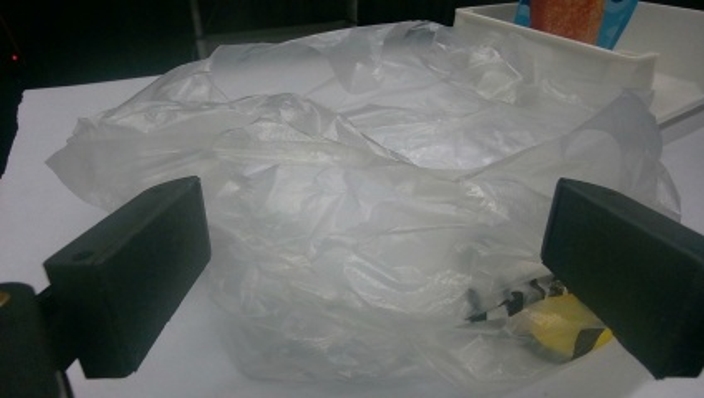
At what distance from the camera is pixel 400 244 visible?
0.122 m

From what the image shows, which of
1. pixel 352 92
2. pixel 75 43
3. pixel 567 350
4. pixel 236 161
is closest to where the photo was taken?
pixel 236 161

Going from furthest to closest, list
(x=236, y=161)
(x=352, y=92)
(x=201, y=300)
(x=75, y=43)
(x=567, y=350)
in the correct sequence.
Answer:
(x=75, y=43), (x=352, y=92), (x=201, y=300), (x=567, y=350), (x=236, y=161)

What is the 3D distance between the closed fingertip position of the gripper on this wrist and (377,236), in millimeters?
16

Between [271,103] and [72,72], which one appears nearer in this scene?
[271,103]

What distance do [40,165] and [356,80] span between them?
0.247m

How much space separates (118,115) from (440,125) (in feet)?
0.815

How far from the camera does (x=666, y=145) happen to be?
346 millimetres

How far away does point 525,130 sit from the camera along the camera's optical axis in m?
0.290

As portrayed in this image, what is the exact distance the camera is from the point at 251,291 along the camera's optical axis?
13.3cm

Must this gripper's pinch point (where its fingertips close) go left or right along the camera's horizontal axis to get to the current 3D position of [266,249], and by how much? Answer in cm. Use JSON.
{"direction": "left", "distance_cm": 4.0}

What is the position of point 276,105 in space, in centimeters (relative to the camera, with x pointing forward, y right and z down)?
(12.1, -2.5, -3.2)

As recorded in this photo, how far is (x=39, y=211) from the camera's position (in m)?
0.228

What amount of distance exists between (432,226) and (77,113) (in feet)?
1.201

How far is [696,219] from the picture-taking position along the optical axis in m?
0.254

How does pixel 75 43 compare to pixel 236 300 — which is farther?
pixel 75 43

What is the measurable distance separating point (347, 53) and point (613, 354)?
0.246 meters

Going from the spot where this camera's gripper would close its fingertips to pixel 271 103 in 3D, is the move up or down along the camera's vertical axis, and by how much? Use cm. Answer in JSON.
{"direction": "up", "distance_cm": 3.4}

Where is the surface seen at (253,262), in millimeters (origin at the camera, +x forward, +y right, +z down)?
(128, -35, 23)

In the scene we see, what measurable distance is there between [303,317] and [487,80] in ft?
0.840

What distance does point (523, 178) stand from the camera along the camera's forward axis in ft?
0.387

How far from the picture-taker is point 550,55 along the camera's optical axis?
32.4 cm

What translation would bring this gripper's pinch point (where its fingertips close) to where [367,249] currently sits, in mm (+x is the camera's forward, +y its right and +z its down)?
(13, -4, 15)

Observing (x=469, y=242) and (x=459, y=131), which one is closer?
(x=469, y=242)

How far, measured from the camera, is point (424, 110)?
313 mm

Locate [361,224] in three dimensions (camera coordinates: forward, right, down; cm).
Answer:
(12.7, 0.3, 0.9)
